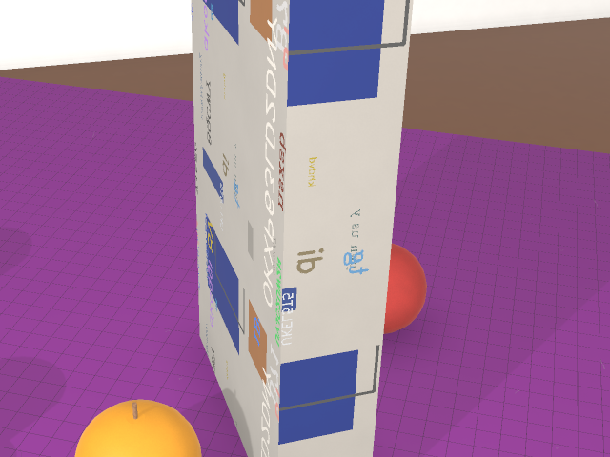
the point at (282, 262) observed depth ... 47 cm.
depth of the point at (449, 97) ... 321 cm.
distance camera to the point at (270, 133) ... 46 cm.
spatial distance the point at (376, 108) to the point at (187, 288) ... 37 cm.
